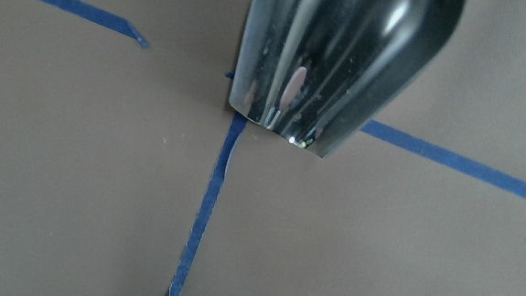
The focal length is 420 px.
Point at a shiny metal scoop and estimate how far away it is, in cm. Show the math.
Position in the image: (348, 19)
Opposite edges: (250, 10), (428, 60)
Span in pixels = sqrt((428 - 250)^2 + (60 - 10)^2) = 185 px
Physical span ≈ 10.1 cm
Depth = focal length * physical span / span in pixels = 420 * 10.1 / 185 = 22.9 cm
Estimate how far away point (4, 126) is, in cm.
32.3
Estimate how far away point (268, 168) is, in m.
0.296
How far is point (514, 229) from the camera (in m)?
0.280
